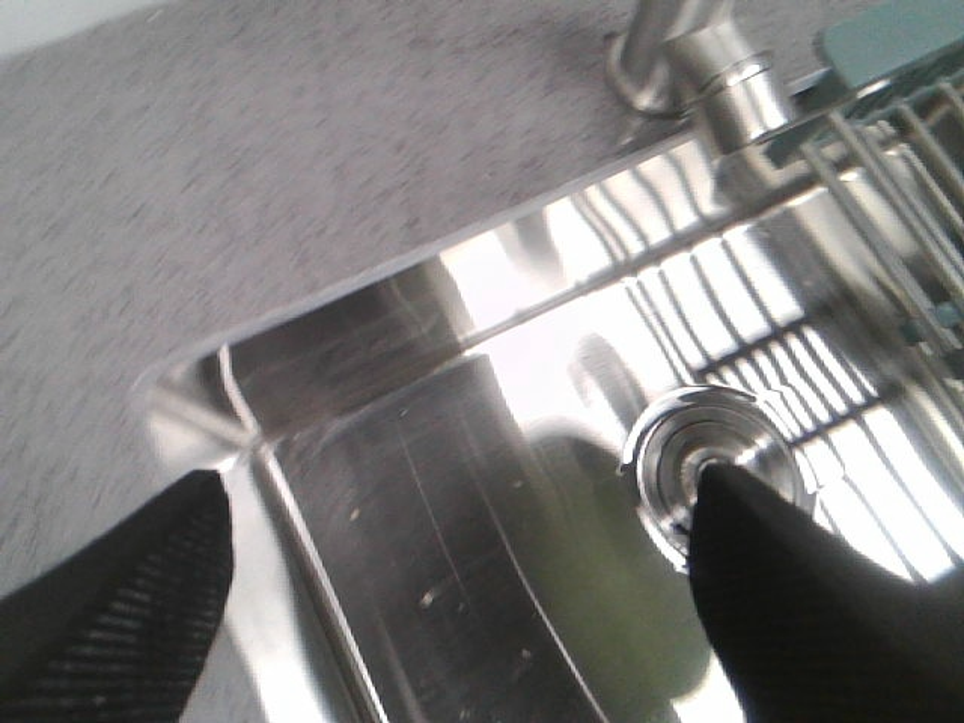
do i go right to grab the round steel drain at (678, 455)?
yes
Would the gripper still be short of the round steel drain at (678, 455) after advancing 0.15 meters in the direction it points?
yes
